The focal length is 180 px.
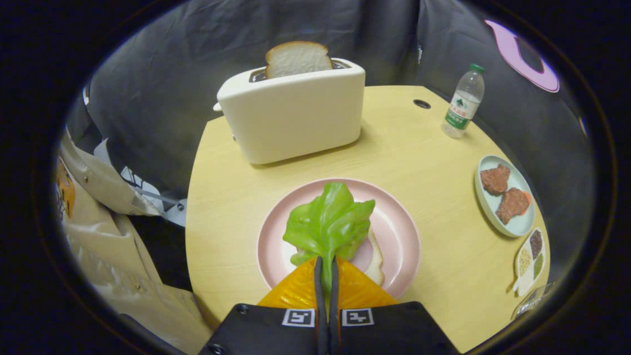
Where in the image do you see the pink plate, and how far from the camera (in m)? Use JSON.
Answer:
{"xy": [400, 227], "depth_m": 0.211}

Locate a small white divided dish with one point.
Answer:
(529, 260)

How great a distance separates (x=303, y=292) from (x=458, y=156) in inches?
15.64

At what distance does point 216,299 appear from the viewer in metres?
0.18

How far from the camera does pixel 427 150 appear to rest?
0.32m

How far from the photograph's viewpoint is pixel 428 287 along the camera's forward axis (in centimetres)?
17.3

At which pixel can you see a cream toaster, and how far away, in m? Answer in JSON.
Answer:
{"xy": [293, 115], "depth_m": 0.235}

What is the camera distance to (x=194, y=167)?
344 millimetres

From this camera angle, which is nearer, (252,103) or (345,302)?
(345,302)

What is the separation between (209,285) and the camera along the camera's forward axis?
0.19 m

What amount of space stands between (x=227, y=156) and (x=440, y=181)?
1.373ft

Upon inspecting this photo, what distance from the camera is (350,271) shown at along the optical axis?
0.11 metres

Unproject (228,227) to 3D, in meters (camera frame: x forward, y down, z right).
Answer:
(0.253, 0.087, -0.138)

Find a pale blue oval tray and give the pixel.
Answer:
[492,204]

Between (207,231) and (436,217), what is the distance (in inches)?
14.58

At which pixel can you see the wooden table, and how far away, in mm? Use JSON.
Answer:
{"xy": [413, 148], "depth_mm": 331}

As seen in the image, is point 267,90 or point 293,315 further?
point 267,90

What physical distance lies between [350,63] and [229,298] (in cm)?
43.5

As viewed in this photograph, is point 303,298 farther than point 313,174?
No

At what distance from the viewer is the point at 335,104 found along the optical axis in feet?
0.77

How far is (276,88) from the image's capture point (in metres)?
0.19

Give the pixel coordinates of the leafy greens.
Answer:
[330,222]

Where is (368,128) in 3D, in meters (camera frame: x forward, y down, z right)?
(0.376, -0.123, 0.112)
